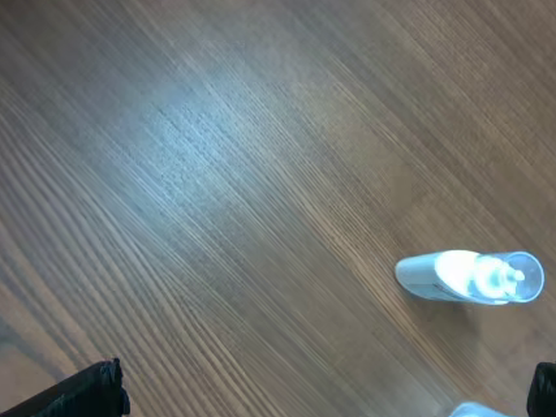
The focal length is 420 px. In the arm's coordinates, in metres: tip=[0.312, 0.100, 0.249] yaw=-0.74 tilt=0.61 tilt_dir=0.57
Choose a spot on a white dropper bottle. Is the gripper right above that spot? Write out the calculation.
White dropper bottle: at (456, 274)
Where the gripper would land: (271, 315)
Offset right in the picture ≈ 0.117 m
Offset up in the picture ≈ 0.032 m
Picture right, in the arm's axes = (cos(yaw), sin(yaw)) = (cos(-0.74), sin(-0.74)) = (0.738, -0.674)
Picture up, in the arm's axes = (-sin(yaw), cos(yaw)) = (0.674, 0.738)
Move = offset right · picture right + offset up · picture up = 0.117 · (0.738, -0.674) + 0.032 · (0.674, 0.738) = (0.108, -0.055) m
Goal = tip + move = (0.312, 0.100) + (0.108, -0.055) = (0.420, 0.045) m
Distance to move = √(0.108² + (-0.055)²) = 0.121 m
Lined up (within 0.02 m)? 0.121 ≥ 0.02, so no
